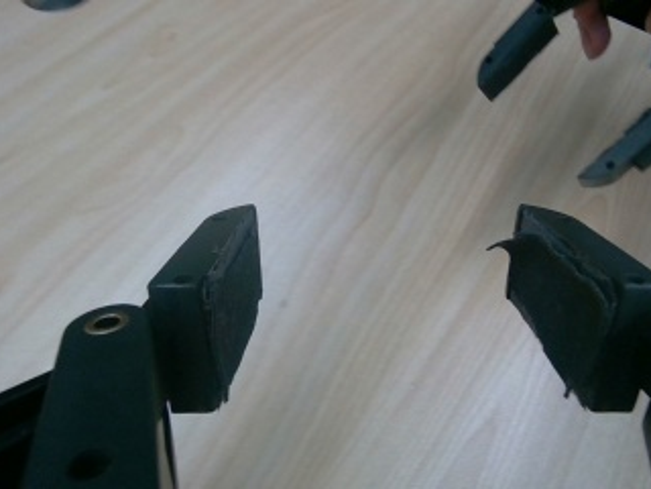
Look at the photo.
Judging by eye, the point at (450, 172) is 267 mm from the camera.
The point at (420, 78) is at a depth of 304 mm.
Between the point at (542, 422) and the point at (525, 257), the more distant from the lens is the point at (542, 422).
